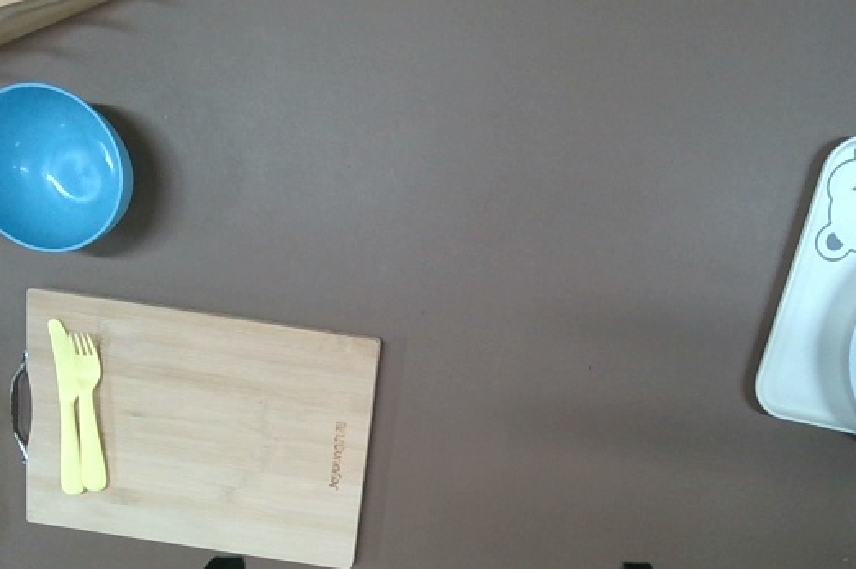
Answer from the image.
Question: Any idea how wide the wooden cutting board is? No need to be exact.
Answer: 32 cm

